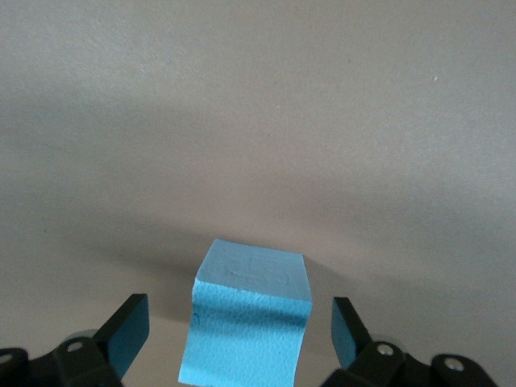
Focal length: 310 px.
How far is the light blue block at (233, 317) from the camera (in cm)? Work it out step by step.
True size ≈ 5.1 cm
Edges: (192, 310), (304, 329)
Size in pixels = √((304 - 192)² + (329 - 310)²) = 114 px
Distance from the camera = focal length × true size / size in pixels = 310 × 5.1 / 114 = 13.9 cm
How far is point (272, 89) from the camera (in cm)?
18.4
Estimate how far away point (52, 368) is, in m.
0.10
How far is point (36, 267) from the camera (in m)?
0.21
